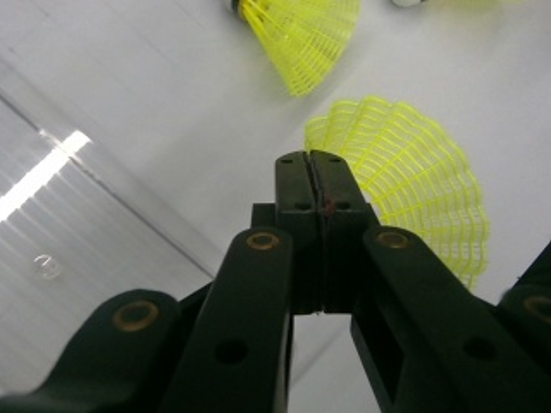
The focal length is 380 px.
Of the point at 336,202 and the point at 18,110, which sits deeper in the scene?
The point at 18,110
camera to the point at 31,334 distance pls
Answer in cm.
Approx. 23.2 cm
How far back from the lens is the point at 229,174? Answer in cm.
Approx. 24.0 cm
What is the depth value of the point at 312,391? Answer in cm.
Approx. 24.7 cm
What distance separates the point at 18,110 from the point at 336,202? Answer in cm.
Approx. 22.5 cm
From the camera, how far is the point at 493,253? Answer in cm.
Approx. 25.6 cm
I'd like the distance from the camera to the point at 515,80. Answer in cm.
Approx. 25.5 cm
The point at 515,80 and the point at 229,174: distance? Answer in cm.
Approx. 20.9 cm
